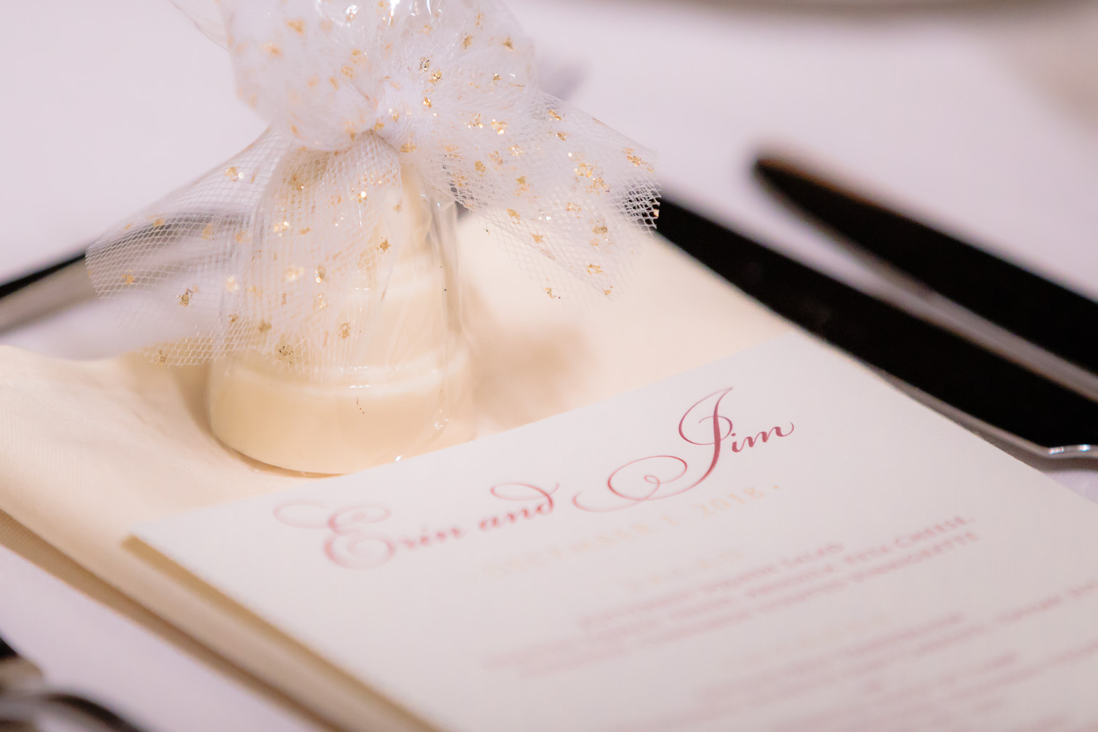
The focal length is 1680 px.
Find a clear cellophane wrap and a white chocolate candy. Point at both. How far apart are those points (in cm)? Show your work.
Clear cellophane wrap: pixel (345, 80), depth ≈ 26.8 cm
White chocolate candy: pixel (370, 387), depth ≈ 27.8 cm
Difference across the image ≈ 5.0 cm
Depth difference = 27.8 − 26.8 = 1.0 cm
Straight-line distance = √(difference across the image² + depth difference²) = √(5.0² + 1.0²) = 5.1 cm
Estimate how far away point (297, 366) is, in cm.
27.6
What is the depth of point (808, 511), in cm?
26.2
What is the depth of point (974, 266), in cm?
34.6
